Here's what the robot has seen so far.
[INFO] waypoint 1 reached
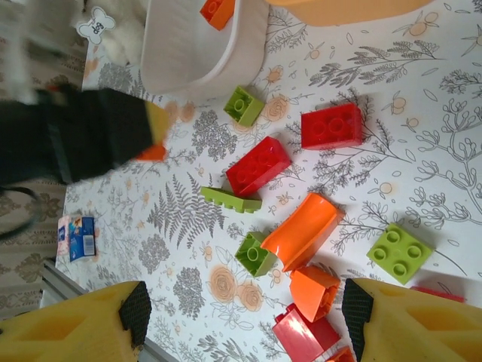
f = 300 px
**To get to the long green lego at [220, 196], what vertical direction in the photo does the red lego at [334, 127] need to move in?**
Down.

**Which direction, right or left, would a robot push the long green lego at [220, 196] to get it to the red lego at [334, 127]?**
Right.

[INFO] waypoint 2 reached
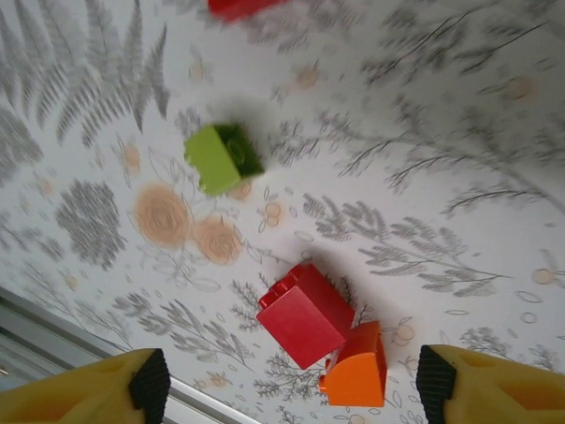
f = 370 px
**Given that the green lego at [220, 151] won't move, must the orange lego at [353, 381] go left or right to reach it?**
Left.

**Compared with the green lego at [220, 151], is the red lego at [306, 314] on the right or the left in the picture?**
Right.

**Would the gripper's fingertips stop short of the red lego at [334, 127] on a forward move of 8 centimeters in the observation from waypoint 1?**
Yes.

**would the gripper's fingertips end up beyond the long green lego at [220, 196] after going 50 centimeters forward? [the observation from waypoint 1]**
Yes.

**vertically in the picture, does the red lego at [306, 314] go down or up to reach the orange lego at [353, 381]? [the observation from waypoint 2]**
Down.

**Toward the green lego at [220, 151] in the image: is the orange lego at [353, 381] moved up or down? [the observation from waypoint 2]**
Up.

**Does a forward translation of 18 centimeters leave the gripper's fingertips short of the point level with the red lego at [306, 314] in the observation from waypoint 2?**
No.

